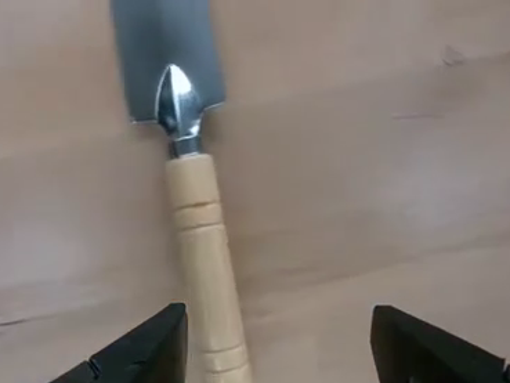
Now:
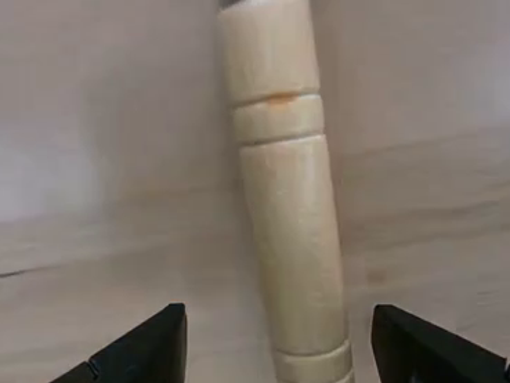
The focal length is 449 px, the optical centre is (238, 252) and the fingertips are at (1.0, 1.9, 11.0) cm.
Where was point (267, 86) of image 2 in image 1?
[193, 199]
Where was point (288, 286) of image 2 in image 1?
[205, 312]
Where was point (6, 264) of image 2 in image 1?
[12, 315]
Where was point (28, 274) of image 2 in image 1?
[28, 322]
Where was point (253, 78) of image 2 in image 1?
[185, 195]
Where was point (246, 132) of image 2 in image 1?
[182, 223]
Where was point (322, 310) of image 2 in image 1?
[229, 323]
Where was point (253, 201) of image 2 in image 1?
[183, 263]
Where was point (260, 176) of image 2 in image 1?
[191, 246]
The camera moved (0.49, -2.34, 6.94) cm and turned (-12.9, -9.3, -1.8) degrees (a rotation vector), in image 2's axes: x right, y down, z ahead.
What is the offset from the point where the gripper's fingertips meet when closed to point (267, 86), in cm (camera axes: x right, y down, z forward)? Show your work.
In image 1: (193, 199)
Lens distortion: small
Without the rotation = (193, 199) rotated by (12.9, 9.3, 1.8) degrees = (269, 92)
Shift in y = 92 - 86 = 6 px, too small to triangulate
Estimated depth: about 9.1 cm
Right of the camera = (x - centre x) * depth / focal length = (267 - 238) * 9.1 / 449 = 0.6 cm
Down from the camera = (y - centre y) * depth / focal length = (86 - 252) * 9.1 / 449 = -3.4 cm
Offset = (right, down, depth) - fingertips = (0.6, -3.4, 9.1) - (1.0, 1.9, 11.0) = (-0.4, -5.3, -1.9) cm
Would the fingertips close on that exact spot? no
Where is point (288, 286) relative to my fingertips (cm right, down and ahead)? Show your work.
In image 1: (205, 312)
Lens distortion: small
Without the rotation = (205, 312) rotated by (12.9, 9.3, 1.8) degrees = (278, 210)
Shift in y = 210 - 286 = -76 px
Pixels from centre = 210 - 252 = -42 px
Depth = (focal length * move down - pixels from centre * move ahead) / shift = (449 * (-2.34) - (-42) * 6.94) / (-76) = (-1050.66 - (-291.48)) / (-76) = -759.18 / (-76) = 10.0 cm
Right of the camera = (x - centre x) * depth / focal length = (288 - 238) * 10.0 / 449 = 1.1 cm
Down from the camera = (y - centre y) * depth / focal length = (286 - 252) * 10.0 / 449 = 0.8 cm
Offset = (right, down, depth) - fingertips = (1.1, 0.8, 10.0) - (1.0, 1.9, 11.0) = (0.1, -1.1, -1.0) cm
Would the fingertips close on that exact spot? maybe
